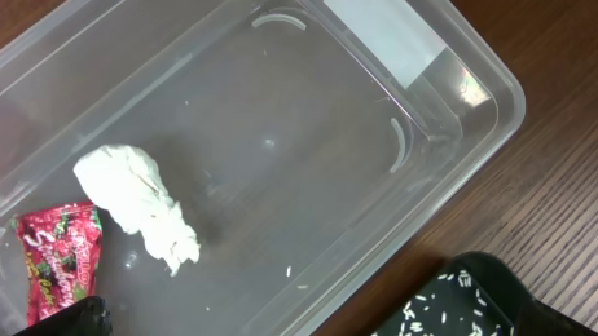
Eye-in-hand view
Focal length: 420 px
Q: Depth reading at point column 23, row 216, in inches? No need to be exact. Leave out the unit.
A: 11
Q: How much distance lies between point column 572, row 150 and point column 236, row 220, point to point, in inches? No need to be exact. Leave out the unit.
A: 10
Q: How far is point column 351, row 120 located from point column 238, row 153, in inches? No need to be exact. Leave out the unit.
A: 3
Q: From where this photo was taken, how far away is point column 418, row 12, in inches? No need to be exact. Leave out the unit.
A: 9
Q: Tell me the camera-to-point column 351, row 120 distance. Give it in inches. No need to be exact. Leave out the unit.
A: 12
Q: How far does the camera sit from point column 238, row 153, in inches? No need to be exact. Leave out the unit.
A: 11
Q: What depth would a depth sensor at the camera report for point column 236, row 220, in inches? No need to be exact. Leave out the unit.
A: 11
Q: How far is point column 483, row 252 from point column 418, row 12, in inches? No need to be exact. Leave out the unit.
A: 7
